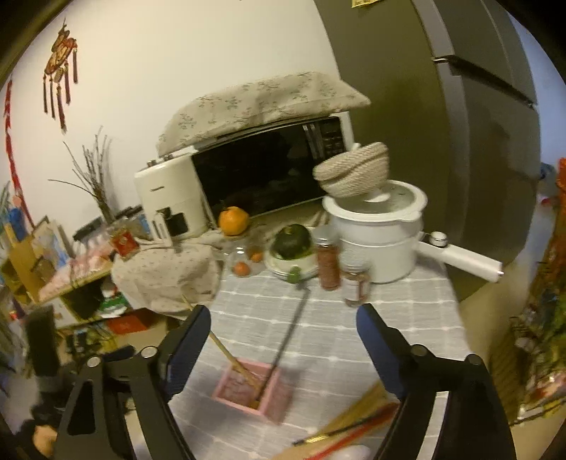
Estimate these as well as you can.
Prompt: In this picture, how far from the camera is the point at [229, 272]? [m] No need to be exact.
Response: around 0.65 m

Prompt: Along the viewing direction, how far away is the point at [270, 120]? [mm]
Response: around 508 mm

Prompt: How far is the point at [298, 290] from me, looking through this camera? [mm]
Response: around 521 mm

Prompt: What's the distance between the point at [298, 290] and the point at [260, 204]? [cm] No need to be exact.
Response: around 28 cm

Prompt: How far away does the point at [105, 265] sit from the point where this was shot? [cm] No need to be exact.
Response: around 71 cm

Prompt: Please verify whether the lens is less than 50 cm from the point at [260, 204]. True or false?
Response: false

